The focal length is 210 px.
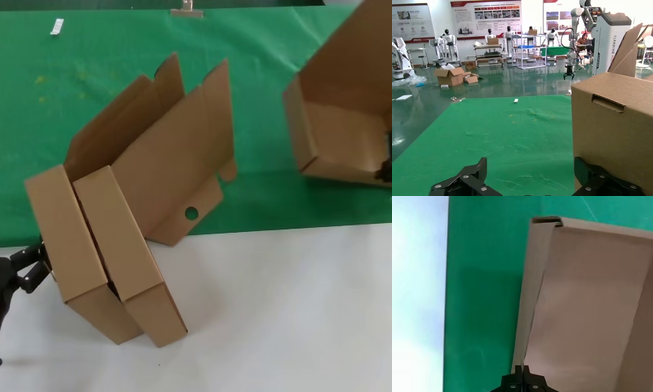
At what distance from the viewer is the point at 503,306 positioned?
0.865 feet

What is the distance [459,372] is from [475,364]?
20 millimetres

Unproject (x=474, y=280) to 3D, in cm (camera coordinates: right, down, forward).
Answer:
(-5.7, -1.6, 25.1)

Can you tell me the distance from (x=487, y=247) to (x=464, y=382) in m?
0.161

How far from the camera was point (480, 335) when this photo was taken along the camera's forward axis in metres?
0.250

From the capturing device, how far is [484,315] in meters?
0.253

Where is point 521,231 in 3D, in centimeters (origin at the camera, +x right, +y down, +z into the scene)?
(-0.1, -8.2, 28.1)

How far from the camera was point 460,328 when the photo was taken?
0.241 m

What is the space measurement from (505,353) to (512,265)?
0.111 metres

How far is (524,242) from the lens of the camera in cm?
28.2

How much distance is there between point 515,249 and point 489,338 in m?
0.117

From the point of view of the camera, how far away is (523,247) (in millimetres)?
280

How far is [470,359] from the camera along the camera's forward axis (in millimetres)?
243

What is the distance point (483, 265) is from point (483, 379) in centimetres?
13.6

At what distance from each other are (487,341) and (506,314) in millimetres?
40

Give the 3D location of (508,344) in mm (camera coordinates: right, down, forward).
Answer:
(-18, 62, 263)

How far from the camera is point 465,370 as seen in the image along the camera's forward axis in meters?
0.240

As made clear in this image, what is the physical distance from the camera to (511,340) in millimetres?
265
